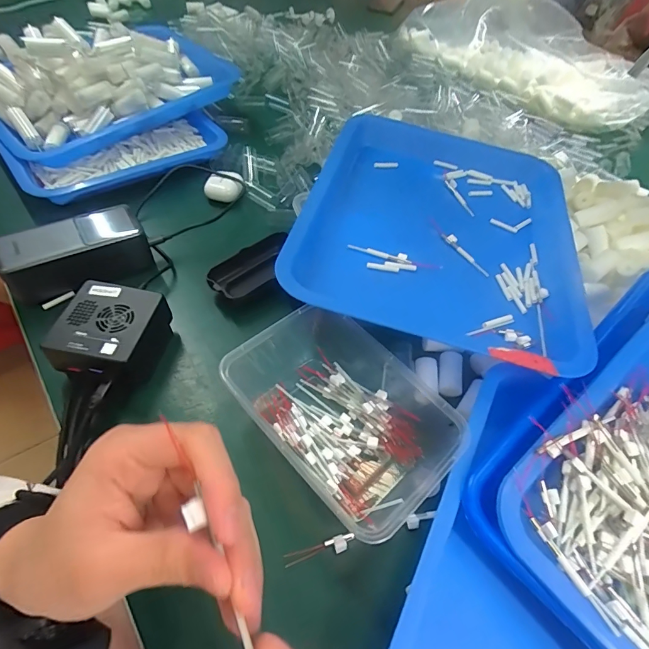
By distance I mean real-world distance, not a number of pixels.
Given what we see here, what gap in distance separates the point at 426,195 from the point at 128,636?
1.908 ft

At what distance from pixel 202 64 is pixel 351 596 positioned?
75.9 cm

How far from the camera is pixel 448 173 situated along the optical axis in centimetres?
48.8

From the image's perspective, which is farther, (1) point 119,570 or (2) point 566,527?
(2) point 566,527

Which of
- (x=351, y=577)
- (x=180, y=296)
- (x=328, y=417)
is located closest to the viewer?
(x=351, y=577)

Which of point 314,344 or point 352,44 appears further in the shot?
point 352,44

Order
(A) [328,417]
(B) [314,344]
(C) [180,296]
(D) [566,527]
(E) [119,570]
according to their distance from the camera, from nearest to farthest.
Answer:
(E) [119,570] < (D) [566,527] < (A) [328,417] < (B) [314,344] < (C) [180,296]

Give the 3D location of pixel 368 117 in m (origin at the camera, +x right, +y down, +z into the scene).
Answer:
(0.056, -0.264, 0.503)

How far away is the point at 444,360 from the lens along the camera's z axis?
0.385m

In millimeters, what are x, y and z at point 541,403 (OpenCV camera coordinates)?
(166, 60, 302)

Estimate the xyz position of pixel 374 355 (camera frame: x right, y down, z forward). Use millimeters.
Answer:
(48, 30, 382)

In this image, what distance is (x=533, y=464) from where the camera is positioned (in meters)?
0.266

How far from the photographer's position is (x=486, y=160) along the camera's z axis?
503 mm

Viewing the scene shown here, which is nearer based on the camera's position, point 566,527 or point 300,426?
point 566,527

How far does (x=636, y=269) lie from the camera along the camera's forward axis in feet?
1.291

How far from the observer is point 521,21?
0.963 m

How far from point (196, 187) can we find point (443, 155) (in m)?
0.317

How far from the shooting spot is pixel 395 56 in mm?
859

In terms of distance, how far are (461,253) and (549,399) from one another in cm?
16.5

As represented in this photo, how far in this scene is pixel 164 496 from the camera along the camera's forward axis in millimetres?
172

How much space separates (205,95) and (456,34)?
2.051ft

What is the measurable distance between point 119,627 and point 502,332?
0.491 m

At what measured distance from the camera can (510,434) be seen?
29.0 centimetres
